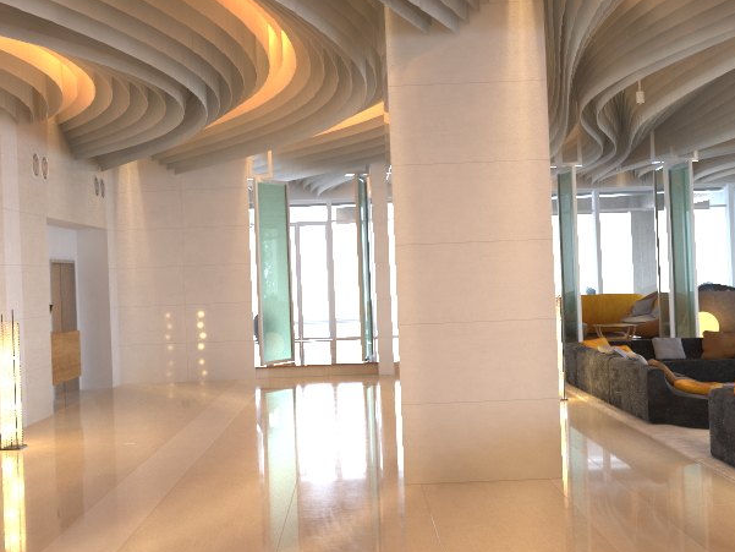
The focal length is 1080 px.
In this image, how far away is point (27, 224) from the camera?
13.4 meters

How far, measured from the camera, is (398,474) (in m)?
8.97

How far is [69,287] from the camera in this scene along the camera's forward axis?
57.4ft

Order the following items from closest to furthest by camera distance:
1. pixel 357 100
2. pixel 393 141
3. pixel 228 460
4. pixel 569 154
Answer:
1. pixel 393 141
2. pixel 228 460
3. pixel 357 100
4. pixel 569 154

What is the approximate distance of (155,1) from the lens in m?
8.21

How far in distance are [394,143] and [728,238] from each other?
19197 mm

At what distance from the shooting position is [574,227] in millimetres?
18447

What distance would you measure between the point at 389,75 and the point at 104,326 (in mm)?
10543

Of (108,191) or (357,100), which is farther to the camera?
(108,191)

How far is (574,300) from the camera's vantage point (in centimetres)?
1871

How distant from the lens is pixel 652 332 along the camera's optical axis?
21.2 meters

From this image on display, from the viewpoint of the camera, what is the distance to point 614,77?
432 inches

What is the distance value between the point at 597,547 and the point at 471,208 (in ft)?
10.1

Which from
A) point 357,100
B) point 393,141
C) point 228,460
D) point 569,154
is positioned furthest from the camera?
point 569,154

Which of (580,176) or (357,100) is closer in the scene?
(357,100)

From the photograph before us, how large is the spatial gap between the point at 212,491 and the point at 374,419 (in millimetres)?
4166

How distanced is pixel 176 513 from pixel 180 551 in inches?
44.6

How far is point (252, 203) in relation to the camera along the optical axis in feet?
62.4

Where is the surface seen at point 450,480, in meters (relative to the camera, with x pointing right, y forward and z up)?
(0.65, 8.51, -1.60)

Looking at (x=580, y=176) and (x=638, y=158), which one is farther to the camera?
(x=580, y=176)

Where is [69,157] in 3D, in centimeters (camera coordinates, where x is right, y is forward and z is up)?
(-429, 1553, 170)

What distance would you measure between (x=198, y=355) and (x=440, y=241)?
10.5 m

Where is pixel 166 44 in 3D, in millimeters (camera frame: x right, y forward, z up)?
(-1696, 9141, 1954)
